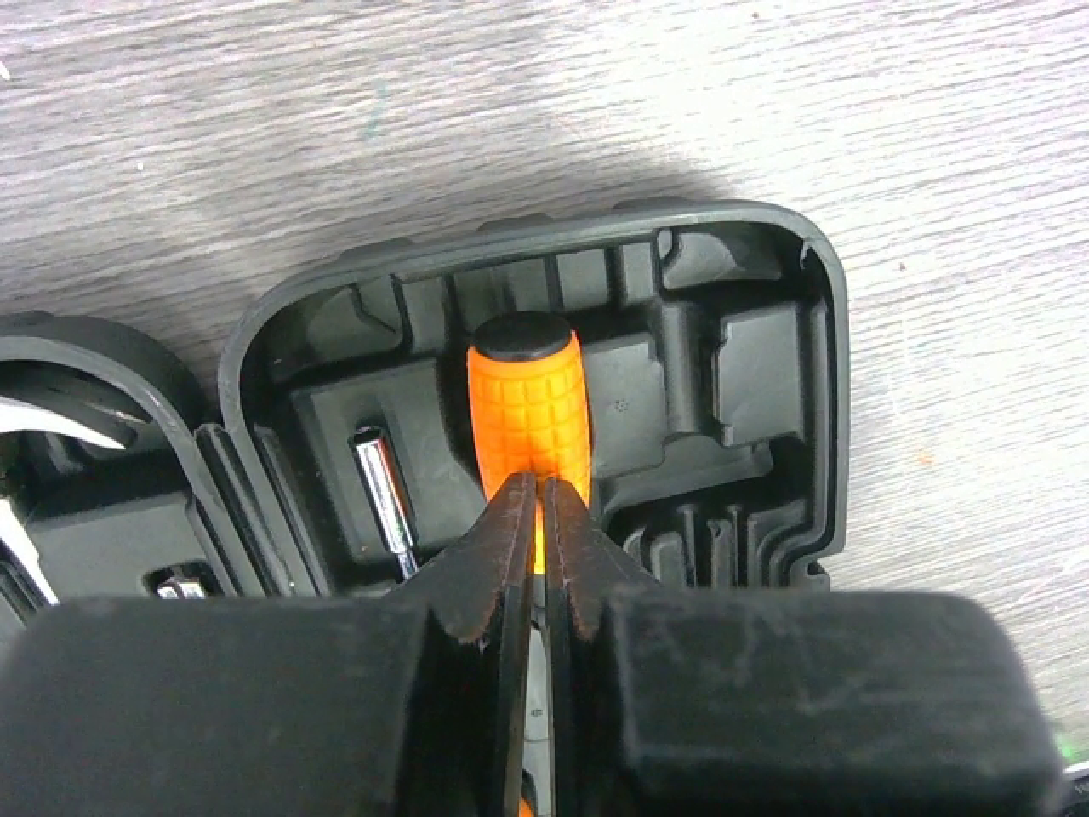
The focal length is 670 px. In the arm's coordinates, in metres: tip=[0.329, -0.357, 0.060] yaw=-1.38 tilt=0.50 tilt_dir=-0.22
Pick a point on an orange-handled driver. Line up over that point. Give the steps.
Orange-handled driver: pixel (528, 382)
Where the gripper would land: (503, 408)
Offset right in the image ≈ -0.001 m
Offset up in the image ≈ 0.025 m
Image right, in the arm's axes = (cos(yaw), sin(yaw)) = (cos(-1.38), sin(-1.38)) = (0.190, -0.982)
Image up, in the arm's axes = (-sin(yaw), cos(yaw)) = (0.982, 0.190)
Move = offset right × image right + offset up × image up = -0.001 × (0.190, -0.982) + 0.025 × (0.982, 0.190) = (0.024, 0.006) m
New position = tip + move = (0.329, -0.357) + (0.024, 0.006) = (0.353, -0.351) m
Distance to move = √(0.024² + 0.006²) = 0.025 m
Lined up already (within 0.02 m)? 0.025 ≥ 0.02, so no
